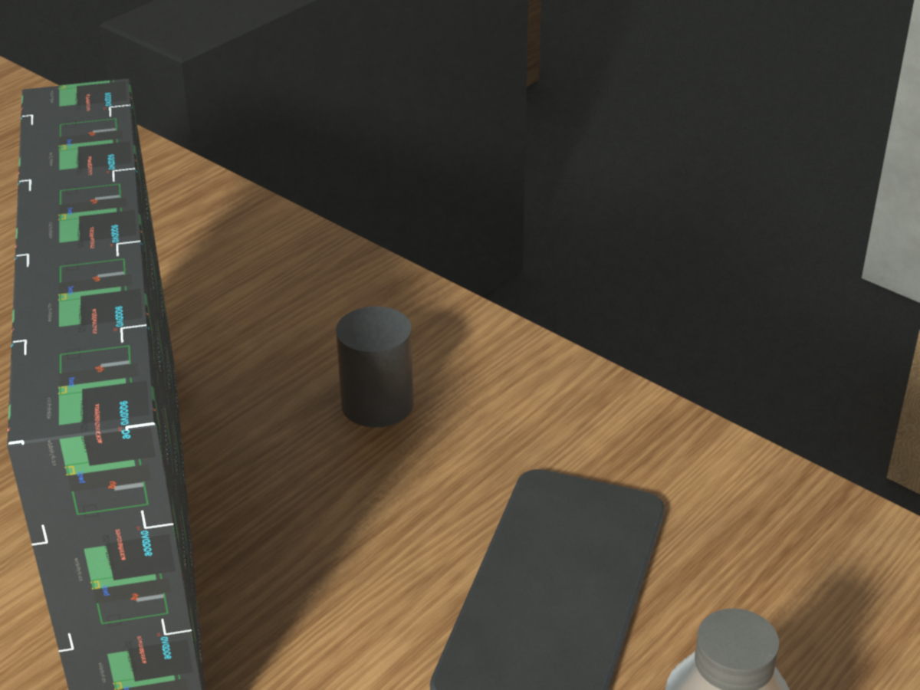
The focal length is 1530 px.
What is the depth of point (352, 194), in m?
2.131
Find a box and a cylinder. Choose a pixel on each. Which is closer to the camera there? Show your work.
Box: pixel (99, 399), depth ≈ 56.6 cm
Cylinder: pixel (375, 366), depth ≈ 80.8 cm
Comparison: 56.6 < 80.8
Closer: box
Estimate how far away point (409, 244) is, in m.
2.284
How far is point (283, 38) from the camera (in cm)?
189.9
